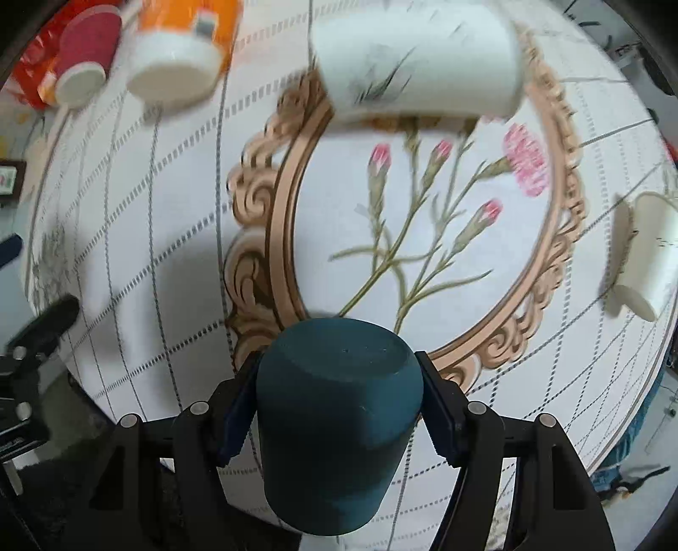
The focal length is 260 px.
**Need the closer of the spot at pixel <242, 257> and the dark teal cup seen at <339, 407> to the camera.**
The dark teal cup seen at <339, 407>

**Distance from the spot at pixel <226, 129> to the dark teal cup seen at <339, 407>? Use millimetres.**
Approximately 149 millimetres

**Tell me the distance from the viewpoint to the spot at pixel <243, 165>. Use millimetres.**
Approximately 123 millimetres

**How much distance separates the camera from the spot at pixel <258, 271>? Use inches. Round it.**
Approximately 5 inches

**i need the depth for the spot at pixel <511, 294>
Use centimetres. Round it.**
Approximately 12 centimetres

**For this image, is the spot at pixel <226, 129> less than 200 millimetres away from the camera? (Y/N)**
Y

